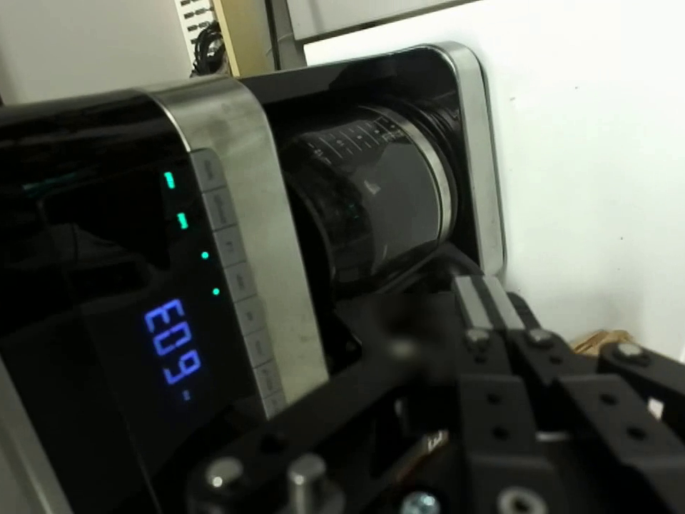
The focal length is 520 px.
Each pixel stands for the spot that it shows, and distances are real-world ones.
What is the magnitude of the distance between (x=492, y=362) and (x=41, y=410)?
15.4cm

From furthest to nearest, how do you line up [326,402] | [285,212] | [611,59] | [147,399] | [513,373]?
1. [611,59]
2. [285,212]
3. [147,399]
4. [513,373]
5. [326,402]

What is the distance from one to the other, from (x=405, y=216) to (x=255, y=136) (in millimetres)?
140

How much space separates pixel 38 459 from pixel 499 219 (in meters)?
0.347

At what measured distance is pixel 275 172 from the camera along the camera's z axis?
0.794 ft

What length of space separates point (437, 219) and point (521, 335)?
0.241 m

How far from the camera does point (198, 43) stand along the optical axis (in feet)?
1.885

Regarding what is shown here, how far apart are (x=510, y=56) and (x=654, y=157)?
12.5 cm

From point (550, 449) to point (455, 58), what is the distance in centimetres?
33.1

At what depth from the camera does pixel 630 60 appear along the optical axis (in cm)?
33.1

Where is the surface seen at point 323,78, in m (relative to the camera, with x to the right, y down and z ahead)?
(-0.012, -0.121, 0.359)

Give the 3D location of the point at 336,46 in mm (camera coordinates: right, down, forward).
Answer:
(-5, -195, 488)

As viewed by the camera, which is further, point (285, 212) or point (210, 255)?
point (285, 212)

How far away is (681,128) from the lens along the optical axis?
324mm

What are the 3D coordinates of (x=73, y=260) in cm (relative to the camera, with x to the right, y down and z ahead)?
(-9.1, 0.1, 18.7)

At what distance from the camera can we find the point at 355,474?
0.103m

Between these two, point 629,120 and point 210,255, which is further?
point 629,120

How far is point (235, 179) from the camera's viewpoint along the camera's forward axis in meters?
0.225

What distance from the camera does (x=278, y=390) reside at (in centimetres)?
25.0

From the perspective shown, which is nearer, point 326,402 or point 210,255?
point 326,402

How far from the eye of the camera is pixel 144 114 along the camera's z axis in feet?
0.672

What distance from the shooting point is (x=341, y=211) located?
31.0cm

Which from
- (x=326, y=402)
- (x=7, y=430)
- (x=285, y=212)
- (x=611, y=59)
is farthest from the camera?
(x=611, y=59)
